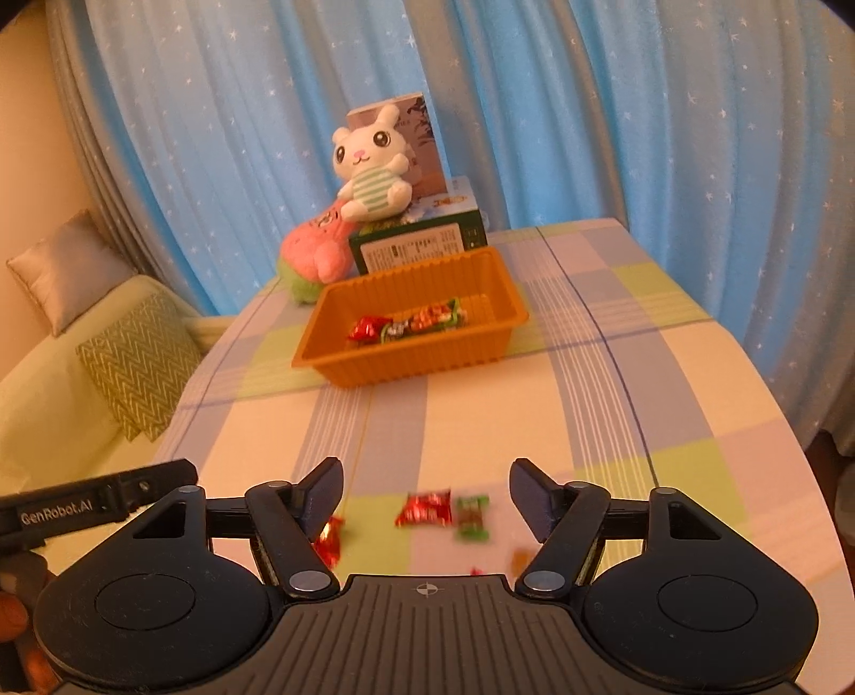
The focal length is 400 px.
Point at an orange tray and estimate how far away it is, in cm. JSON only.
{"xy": [476, 276], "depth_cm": 57.4}
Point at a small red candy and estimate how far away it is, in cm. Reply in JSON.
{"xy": [432, 508], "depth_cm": 32.7}
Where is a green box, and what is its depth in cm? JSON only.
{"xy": [441, 225], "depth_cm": 55.2}
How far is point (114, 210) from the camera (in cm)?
111.8
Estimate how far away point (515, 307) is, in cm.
42.8
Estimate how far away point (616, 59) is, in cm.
53.0
